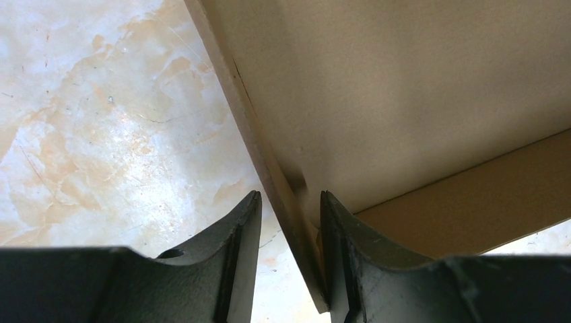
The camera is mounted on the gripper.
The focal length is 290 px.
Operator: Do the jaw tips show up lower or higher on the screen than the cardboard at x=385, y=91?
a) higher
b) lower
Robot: b) lower
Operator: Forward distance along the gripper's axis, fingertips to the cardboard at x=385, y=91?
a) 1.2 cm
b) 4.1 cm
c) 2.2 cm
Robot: b) 4.1 cm
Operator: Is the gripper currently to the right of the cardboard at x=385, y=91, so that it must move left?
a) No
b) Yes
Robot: a) No
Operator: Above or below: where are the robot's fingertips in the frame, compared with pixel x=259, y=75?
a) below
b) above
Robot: a) below
